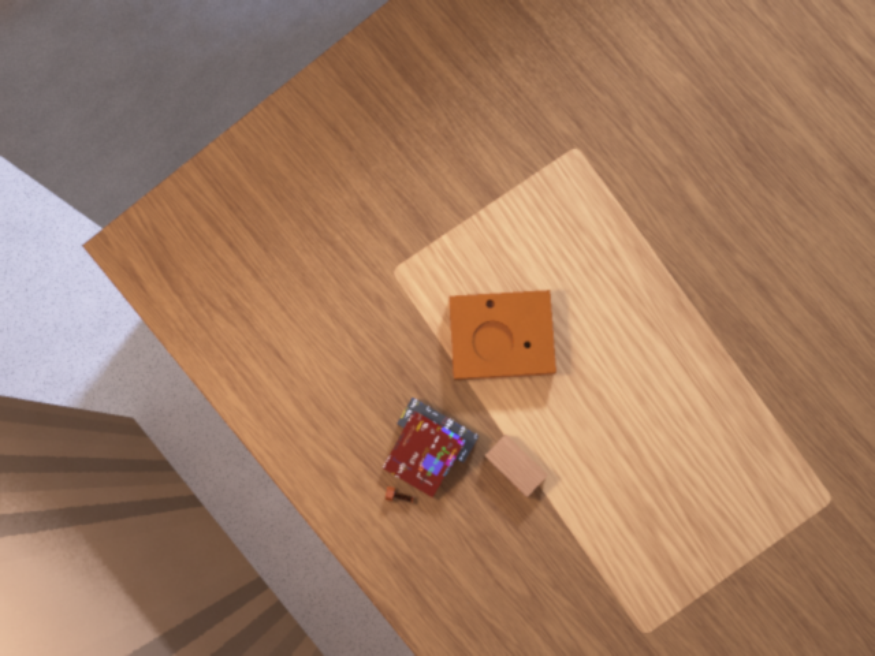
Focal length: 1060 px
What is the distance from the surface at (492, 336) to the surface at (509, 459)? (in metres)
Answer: ~0.127 m
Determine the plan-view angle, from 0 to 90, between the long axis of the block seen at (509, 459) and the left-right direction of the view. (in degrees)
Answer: ~45 deg
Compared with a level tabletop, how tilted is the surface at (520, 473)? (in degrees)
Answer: ~0 deg
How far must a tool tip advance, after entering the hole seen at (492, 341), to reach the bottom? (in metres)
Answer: ~0.004 m
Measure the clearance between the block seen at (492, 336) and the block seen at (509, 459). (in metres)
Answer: ~0.059 m
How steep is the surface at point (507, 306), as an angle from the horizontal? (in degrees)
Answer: ~0 deg
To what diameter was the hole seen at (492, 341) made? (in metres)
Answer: ~0.043 m
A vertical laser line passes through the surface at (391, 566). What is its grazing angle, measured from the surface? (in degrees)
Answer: ~90 deg
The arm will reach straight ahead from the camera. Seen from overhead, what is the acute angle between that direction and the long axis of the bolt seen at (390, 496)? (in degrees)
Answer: ~76 deg
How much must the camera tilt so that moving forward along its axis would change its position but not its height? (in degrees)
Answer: ~82 deg
